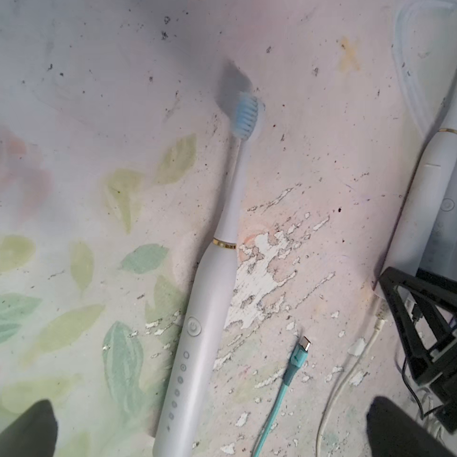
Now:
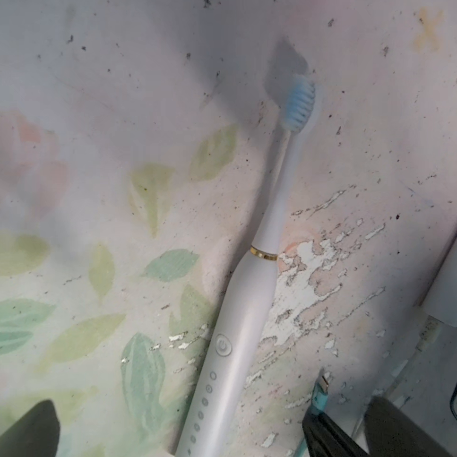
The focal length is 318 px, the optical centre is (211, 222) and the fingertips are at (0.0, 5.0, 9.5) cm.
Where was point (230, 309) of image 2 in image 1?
[198, 295]
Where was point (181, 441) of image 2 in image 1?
[161, 422]
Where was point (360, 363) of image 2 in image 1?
[319, 342]
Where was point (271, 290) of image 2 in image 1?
[232, 276]
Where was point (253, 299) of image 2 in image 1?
[217, 285]
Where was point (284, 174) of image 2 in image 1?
[237, 175]
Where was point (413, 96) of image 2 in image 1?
[343, 107]
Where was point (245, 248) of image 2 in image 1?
[208, 240]
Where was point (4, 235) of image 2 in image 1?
out of view
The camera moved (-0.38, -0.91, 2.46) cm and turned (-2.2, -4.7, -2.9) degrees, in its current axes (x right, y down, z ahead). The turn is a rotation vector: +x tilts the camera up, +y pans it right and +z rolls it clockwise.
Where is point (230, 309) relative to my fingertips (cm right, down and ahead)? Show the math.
In image 1: (198, 295)
Lens distortion: small
With the camera's turn undone = (198, 295) rotated by (2.2, 4.7, 2.9) degrees = (221, 282)
Parallax in y = 282 − 309 = -27 px
Pixels from centre = 282 − 222 = 60 px
Depth = (focal length × move down − pixels from centre × move ahead) / parallax = (318 × (-0.91) − 60 × 2.46) / (-27) = (-289.38 − 147.6) / (-27) = -436.98 / (-27) = 16.2 cm
Right of the camera ≈ 1.0 cm
Down from the camera ≈ 4.1 cm
From the fingertips = (right, down, depth) − fingertips = (1.0, 4.1, 16.2) − (0.0, 5.0, 9.5) = (1.0, -0.9, 6.7) cm
If I closed now, would that point be between the fingertips? no
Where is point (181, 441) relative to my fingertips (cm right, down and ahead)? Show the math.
In image 1: (161, 422)
Lens distortion: small
With the camera's turn undone = (161, 422) rotated by (2.2, 4.7, 2.9) degrees = (179, 401)
Parallax in y = 401 − 441 = -40 px
Pixels from centre = 401 − 222 = 179 px
Depth = (focal length × move down − pixels from centre × move ahead) / parallax = (318 × (-0.91) − 179 × 2.46) / (-40) = (-289.38 − 440.34) / (-40) = -729.72 / (-40) = 18.2 cm
Right of the camera ≈ -1.7 cm
Down from the camera ≈ 11.7 cm
From the fingertips = (right, down, depth) − fingertips = (-1.7, 11.7, 18.2) − (0.0, 5.0, 9.5) = (-1.7, 6.7, 8.7) cm
If I closed now, would that point be between the fingertips? no
